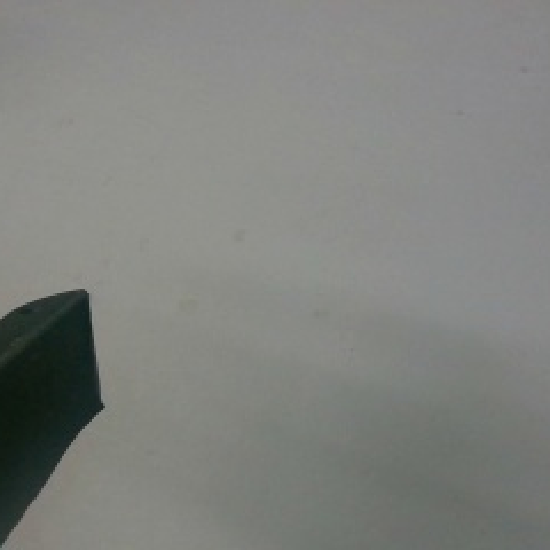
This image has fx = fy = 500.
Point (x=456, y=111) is 0.0 cm above the work surface.
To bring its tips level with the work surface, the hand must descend 7.9 cm.
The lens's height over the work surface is 17.6 cm.
